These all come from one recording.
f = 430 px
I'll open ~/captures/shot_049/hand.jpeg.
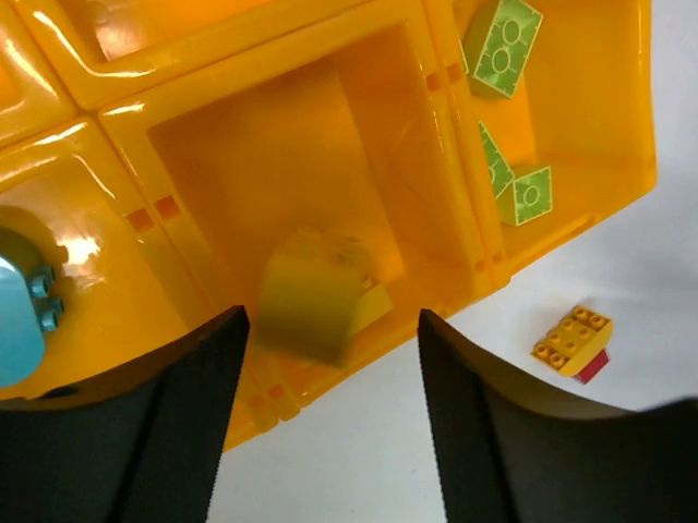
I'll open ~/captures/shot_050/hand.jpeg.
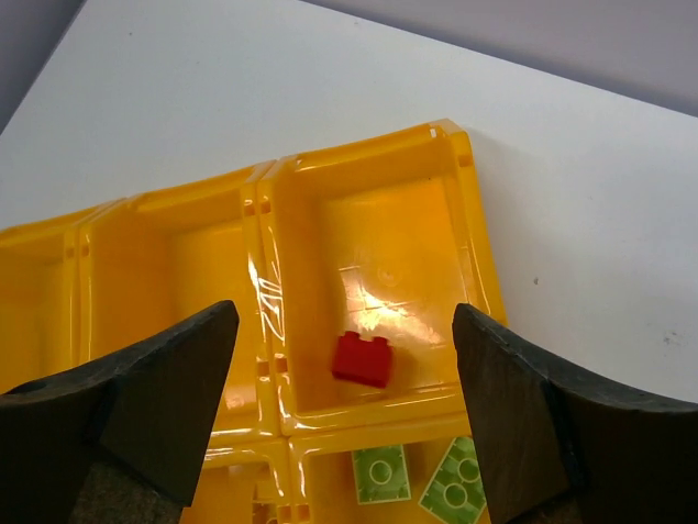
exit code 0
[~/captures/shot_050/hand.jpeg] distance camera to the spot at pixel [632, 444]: 5.1 cm
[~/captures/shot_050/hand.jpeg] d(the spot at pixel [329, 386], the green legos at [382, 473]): 5.8 cm
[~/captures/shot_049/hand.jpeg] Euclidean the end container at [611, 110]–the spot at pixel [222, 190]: 21.4 cm
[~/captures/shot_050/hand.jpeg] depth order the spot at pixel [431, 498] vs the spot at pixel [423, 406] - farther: The spot at pixel [431, 498]
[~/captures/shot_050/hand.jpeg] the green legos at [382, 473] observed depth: 24.6 cm
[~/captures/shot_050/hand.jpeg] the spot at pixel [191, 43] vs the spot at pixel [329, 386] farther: The spot at pixel [191, 43]
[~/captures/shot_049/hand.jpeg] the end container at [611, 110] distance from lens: 23.1 cm
